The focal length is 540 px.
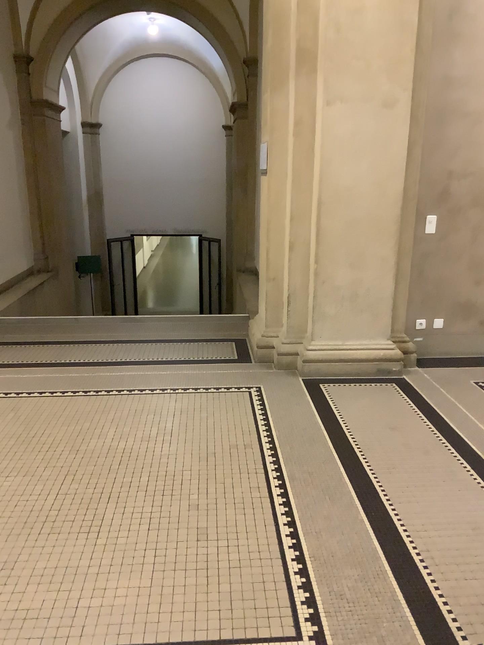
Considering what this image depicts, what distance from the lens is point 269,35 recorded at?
4238 mm

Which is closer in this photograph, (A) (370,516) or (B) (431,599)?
(B) (431,599)

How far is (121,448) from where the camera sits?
3.15m

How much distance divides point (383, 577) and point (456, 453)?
1199 millimetres

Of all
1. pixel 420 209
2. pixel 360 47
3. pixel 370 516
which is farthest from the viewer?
pixel 420 209

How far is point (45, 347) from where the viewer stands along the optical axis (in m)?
4.85

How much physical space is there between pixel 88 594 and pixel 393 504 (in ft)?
4.79

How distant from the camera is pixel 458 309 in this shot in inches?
185

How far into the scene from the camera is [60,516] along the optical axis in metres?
2.52

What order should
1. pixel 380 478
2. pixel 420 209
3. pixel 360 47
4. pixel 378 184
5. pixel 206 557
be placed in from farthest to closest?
pixel 420 209 > pixel 378 184 > pixel 360 47 > pixel 380 478 > pixel 206 557

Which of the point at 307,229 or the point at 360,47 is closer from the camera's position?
the point at 360,47

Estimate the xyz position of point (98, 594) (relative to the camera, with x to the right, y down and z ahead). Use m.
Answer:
(-0.55, 1.07, 2.06)

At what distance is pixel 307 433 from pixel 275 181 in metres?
2.13

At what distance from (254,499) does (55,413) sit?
64.6 inches

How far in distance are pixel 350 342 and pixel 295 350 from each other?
451mm

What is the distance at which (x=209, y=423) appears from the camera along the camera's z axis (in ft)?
11.5

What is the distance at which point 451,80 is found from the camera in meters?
4.18

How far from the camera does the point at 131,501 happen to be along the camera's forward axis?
2.64 meters

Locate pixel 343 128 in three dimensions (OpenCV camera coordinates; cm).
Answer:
(74, -135, 388)

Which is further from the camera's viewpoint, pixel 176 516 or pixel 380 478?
pixel 380 478

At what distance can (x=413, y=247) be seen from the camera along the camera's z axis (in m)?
4.42

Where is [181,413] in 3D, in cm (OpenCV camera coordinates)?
(-40, 66, 364)

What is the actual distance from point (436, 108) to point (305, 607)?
3714mm
